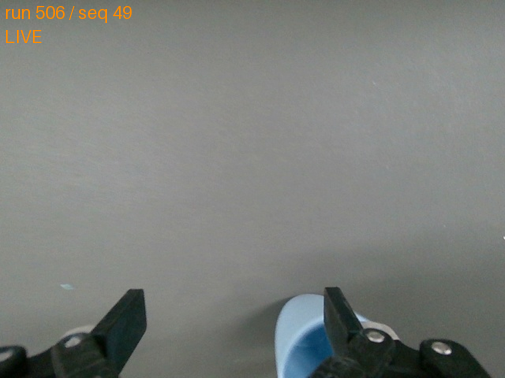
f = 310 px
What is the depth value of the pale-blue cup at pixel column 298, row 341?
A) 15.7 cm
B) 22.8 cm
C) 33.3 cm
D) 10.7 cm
B
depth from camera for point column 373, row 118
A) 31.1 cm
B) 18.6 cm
A
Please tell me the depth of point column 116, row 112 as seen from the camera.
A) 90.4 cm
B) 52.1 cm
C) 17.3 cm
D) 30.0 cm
D
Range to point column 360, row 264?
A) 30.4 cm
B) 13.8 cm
A
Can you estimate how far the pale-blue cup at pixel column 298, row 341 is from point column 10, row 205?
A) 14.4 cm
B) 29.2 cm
B
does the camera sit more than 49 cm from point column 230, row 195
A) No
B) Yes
A
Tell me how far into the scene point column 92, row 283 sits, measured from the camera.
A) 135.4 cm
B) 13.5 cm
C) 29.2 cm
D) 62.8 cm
C
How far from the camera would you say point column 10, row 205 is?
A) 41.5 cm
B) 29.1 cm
B
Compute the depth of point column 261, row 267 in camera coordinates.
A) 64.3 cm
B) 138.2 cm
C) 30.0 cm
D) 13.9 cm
C
